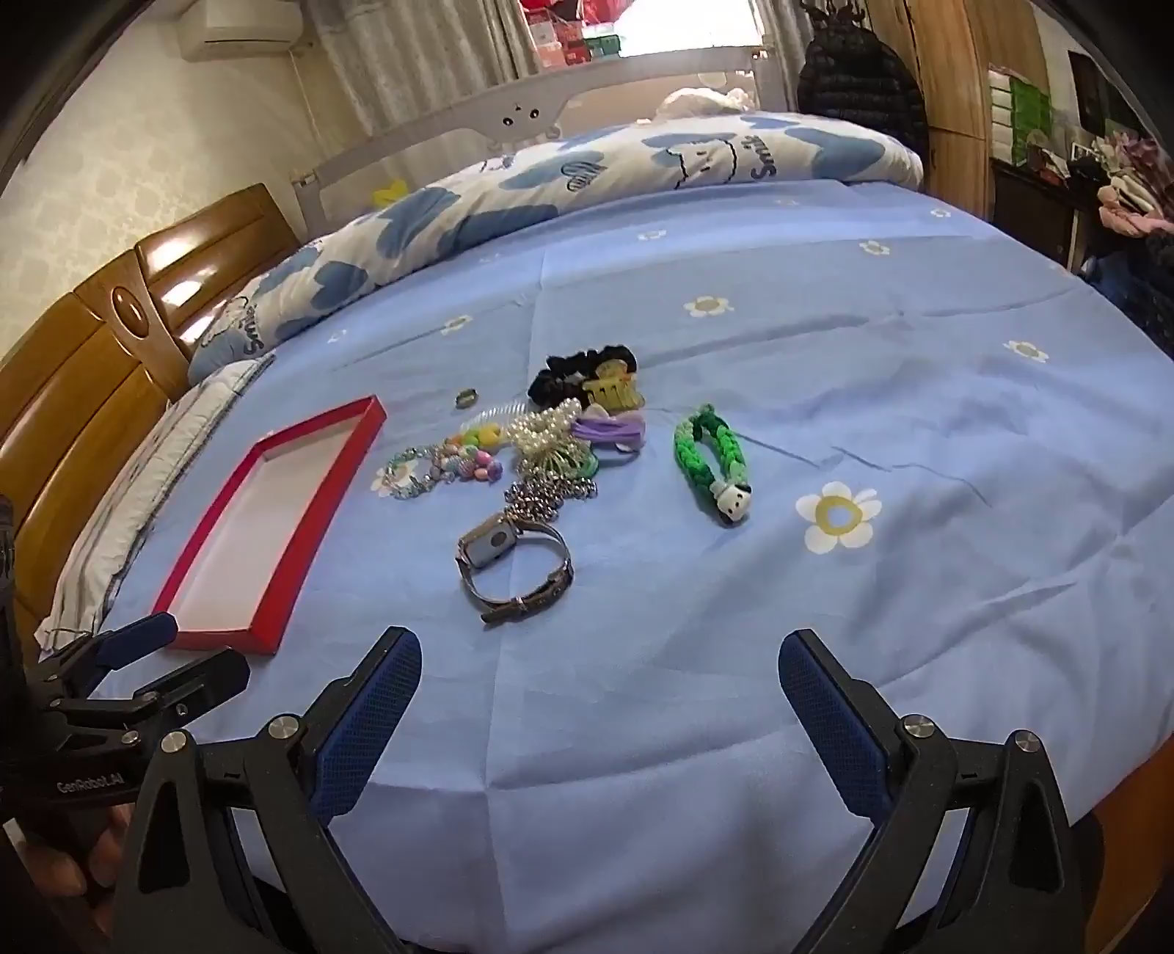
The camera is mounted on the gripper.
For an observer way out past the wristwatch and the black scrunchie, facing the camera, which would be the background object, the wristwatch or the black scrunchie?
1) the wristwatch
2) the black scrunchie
1)
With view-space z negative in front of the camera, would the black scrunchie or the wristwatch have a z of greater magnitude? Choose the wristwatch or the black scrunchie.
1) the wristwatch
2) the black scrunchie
2)
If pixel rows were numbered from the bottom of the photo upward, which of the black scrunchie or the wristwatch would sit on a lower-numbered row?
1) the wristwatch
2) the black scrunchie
1)
